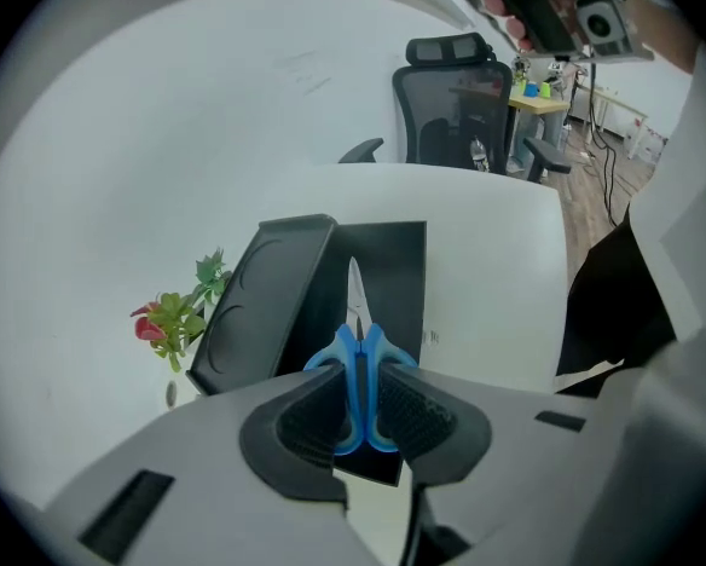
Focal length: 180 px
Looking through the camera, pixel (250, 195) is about 379 mm away.
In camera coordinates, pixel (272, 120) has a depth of 334 mm.
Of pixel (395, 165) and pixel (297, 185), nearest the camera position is pixel (395, 165).
